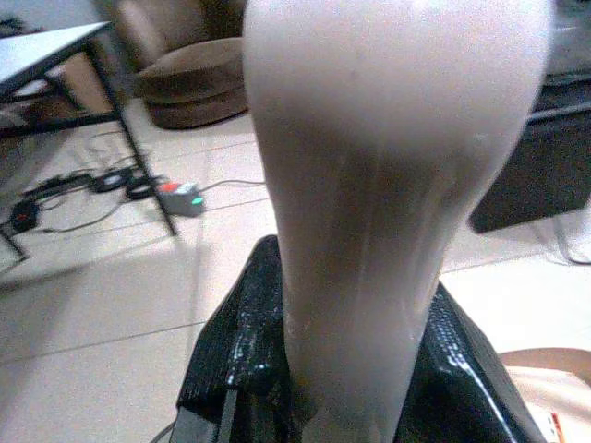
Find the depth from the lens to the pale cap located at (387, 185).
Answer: 56 mm.
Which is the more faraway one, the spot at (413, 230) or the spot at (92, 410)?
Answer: The spot at (92, 410).
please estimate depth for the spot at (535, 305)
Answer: 859 mm.
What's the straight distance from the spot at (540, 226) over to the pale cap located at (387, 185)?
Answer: 1192 mm.
